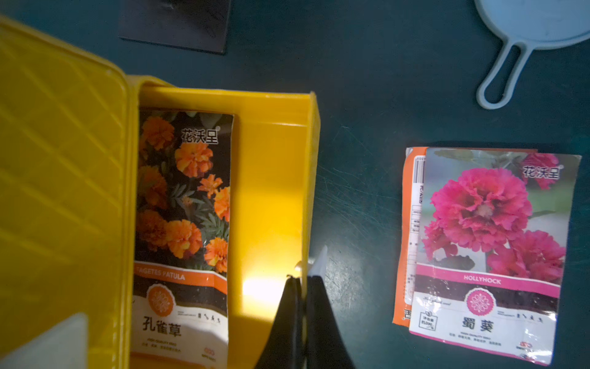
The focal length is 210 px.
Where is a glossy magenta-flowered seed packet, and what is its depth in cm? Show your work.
Position in the image: (496, 204)
Edge pixels: (475, 349), (504, 151)
Apparent size = √((504 - 475)² + (349 - 151)²) = 200 px
Real size ≈ 17.5 cm
Distance from the camera = focal length × real size / apparent size = 210 × 17.5 / 200 = 18.4 cm
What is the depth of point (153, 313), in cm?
16.5
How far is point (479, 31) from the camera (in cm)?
18.9
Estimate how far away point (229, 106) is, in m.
0.145
